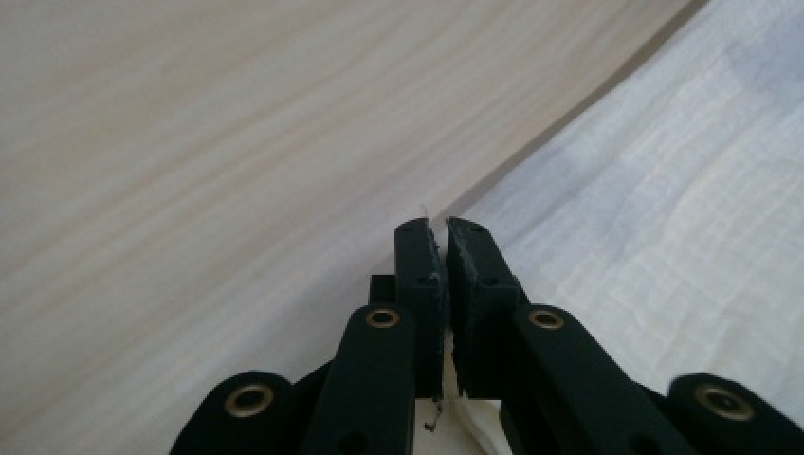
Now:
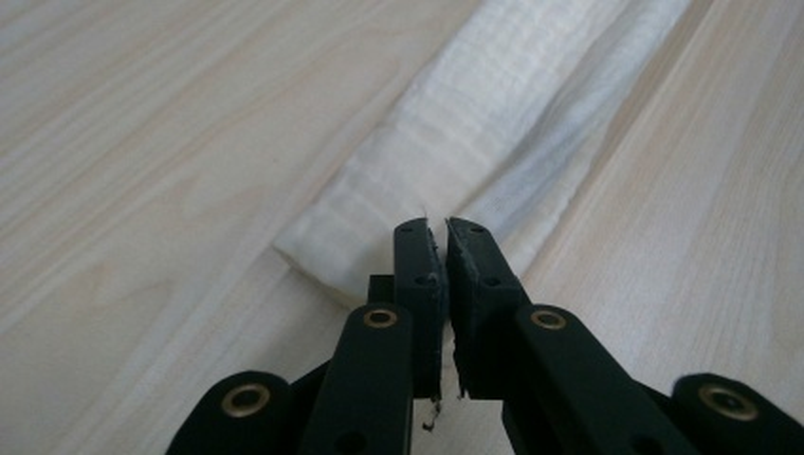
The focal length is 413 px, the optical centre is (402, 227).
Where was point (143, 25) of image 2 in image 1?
[333, 166]
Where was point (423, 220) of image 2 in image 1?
moved
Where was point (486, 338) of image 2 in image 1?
on the gripper
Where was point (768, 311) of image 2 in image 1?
out of view
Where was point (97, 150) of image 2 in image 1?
[285, 311]
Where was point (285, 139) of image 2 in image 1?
hidden
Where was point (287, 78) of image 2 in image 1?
hidden
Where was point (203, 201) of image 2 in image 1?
hidden
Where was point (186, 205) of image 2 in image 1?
hidden
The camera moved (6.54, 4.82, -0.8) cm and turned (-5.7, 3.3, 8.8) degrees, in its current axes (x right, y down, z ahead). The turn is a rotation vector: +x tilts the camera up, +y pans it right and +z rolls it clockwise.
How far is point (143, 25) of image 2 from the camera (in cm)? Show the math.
Match in image 1: (333, 166)
Lens distortion: small
Without the rotation = (333, 166) rotated by (5.7, -3.3, -8.8) degrees = (295, 136)
Shift in x = 295 - 143 = 152 px
Pixels from centre = 295 - 402 = -107 px
Depth = (focal length × move right - pixels from centre × move ahead) / shift = (413 × 6.54 - (-107) × (-0.8)) / 152 = (2701.02 - 85.6) / 152 = 2615.42 / 152 = 17.2 cm
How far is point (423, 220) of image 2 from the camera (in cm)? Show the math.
Match in image 1: it moved, so can't triangulate
Depth by eye ≈ 10.1 cm
